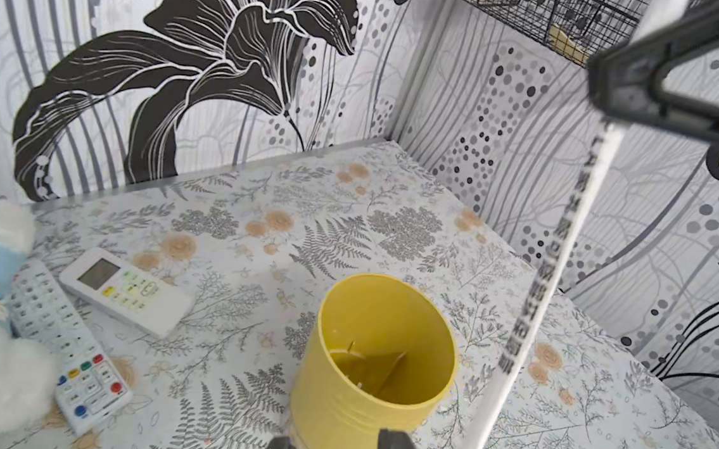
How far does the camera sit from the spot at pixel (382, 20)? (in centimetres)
72.4 centimetres.
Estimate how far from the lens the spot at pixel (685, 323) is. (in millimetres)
662 millimetres.
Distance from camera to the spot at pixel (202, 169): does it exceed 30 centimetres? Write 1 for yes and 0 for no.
1
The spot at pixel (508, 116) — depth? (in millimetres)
768 millimetres.
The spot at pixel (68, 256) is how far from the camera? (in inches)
18.1 inches.
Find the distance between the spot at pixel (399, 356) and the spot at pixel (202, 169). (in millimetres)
428 millimetres.
